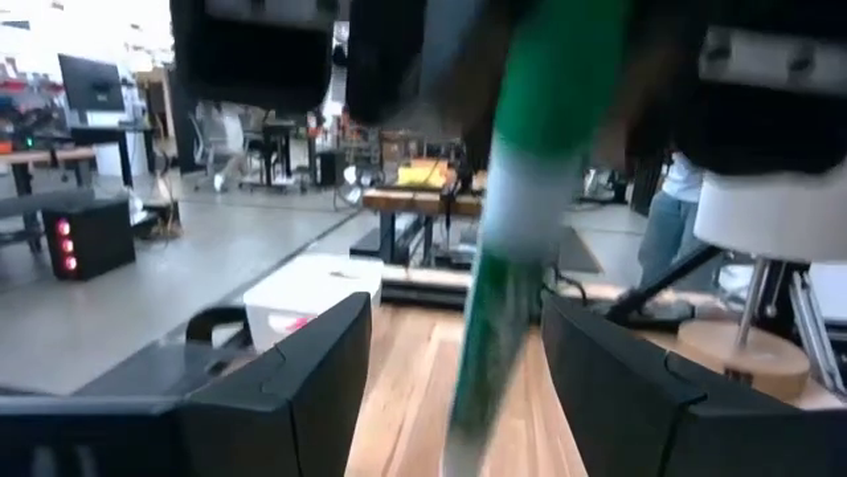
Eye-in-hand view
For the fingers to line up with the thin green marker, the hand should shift 0.004m right.
